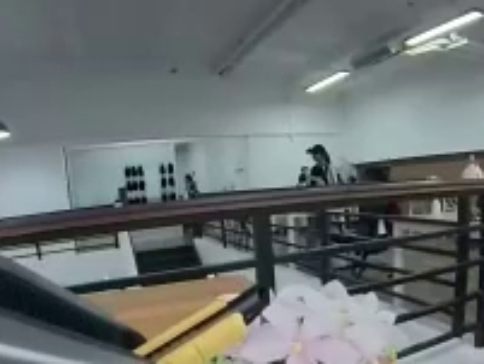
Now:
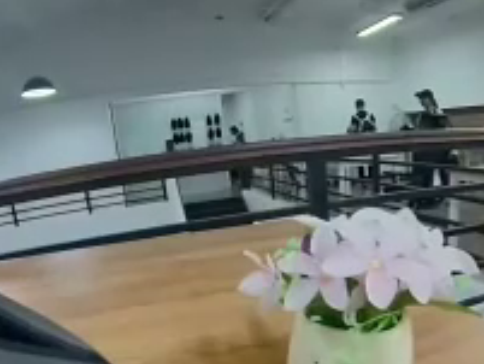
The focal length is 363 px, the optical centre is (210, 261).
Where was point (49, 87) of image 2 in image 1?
[3, 130]
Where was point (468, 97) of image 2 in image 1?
[411, 148]
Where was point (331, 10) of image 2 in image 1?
[281, 66]
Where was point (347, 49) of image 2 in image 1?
[297, 103]
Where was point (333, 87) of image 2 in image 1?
[283, 139]
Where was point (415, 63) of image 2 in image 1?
[360, 116]
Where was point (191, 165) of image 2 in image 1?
[145, 218]
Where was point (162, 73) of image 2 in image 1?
[116, 122]
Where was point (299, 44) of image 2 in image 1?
[251, 98]
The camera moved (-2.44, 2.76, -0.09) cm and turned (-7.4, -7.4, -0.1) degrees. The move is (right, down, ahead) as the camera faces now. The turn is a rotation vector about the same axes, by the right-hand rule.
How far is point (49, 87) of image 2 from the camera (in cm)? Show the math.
Match in image 1: (3, 130)
Lens distortion: too large to triangulate
Depth by eye: about 458.6 cm
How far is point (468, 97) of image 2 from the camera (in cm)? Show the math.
Match in image 1: (411, 148)
Lens distortion: too large to triangulate
Depth by eye: about 453.1 cm
